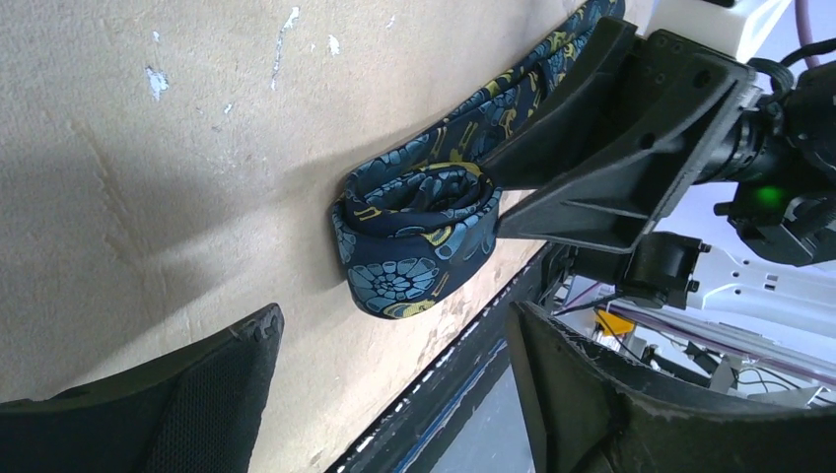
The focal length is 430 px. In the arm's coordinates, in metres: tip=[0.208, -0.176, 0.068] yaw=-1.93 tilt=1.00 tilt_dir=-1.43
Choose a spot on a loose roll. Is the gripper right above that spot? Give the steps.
Loose roll: at (419, 236)
Going straight down, the gripper lands at: (287, 262)
Error right in the picture ≈ 0.034 m
Error up in the picture ≈ 0.013 m
Picture right, in the arm's axes = (cos(yaw), sin(yaw)) = (cos(-1.93), sin(-1.93)) = (-0.352, -0.936)
Picture up, in the arm's axes = (-sin(yaw), cos(yaw)) = (0.936, -0.352)
Move = error right × picture right + error up × picture up = 0.034 × (-0.352, -0.936) + 0.013 × (0.936, -0.352) = (0.000, -0.036) m
New position = tip + move = (0.208, -0.176) + (0.000, -0.036) = (0.208, -0.212) m
Distance to move = √(0.000² + (-0.036)²) = 0.036 m
Lined up (within 0.02 m)? 0.036 ≥ 0.02, so no
